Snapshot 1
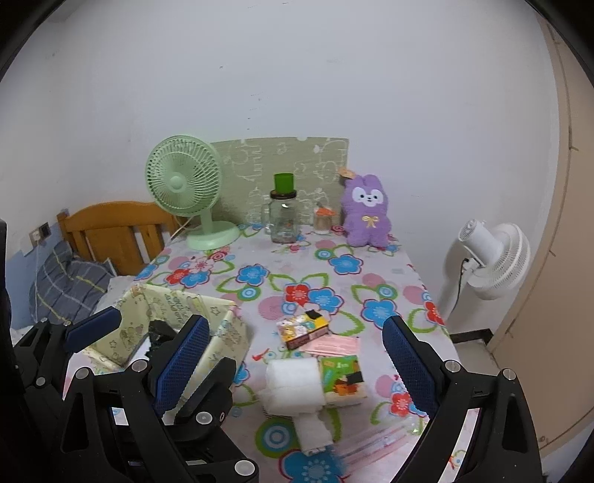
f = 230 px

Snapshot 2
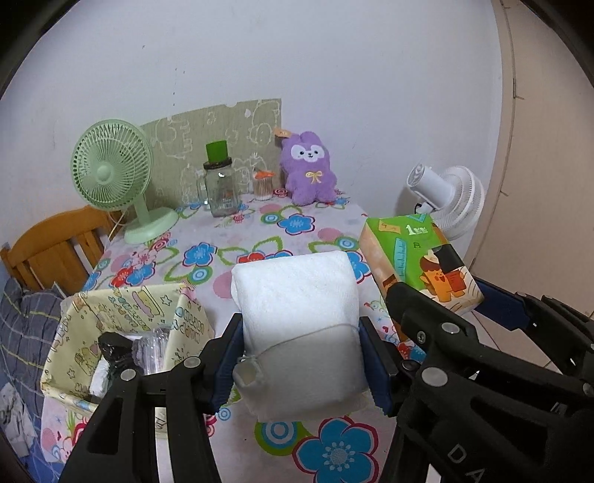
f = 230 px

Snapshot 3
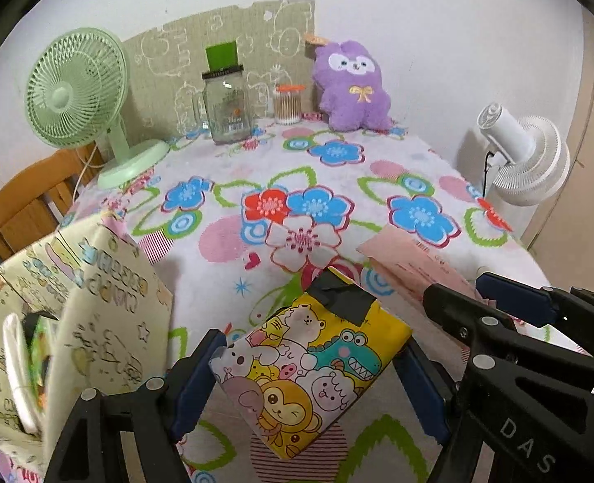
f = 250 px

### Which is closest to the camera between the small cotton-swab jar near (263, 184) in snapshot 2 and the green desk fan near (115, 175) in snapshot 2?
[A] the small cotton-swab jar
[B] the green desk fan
[B]

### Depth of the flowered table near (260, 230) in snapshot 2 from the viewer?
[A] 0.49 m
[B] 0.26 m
[A]

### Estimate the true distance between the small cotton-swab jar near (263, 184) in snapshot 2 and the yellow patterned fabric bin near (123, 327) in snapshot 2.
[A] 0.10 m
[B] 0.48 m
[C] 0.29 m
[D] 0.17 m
[B]

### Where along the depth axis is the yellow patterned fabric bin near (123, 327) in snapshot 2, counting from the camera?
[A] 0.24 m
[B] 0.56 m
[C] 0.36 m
[A]

